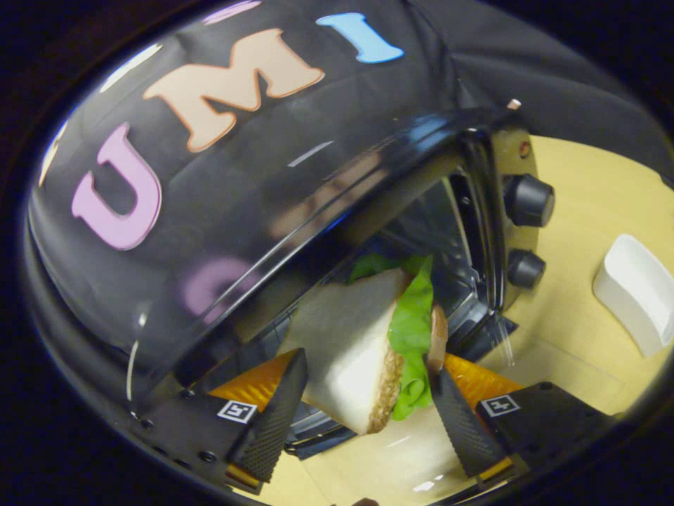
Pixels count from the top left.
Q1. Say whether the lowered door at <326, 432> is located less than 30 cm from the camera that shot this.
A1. Yes.

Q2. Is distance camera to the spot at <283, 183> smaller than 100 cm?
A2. Yes.

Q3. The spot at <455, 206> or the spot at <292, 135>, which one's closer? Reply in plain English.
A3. The spot at <455, 206>, it seems.

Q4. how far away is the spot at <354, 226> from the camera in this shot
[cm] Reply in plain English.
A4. Its depth is about 7.0 cm.

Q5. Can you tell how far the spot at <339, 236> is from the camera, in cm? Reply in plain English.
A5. Close to 7.0 cm.

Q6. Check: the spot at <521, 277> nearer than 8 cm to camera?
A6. No.

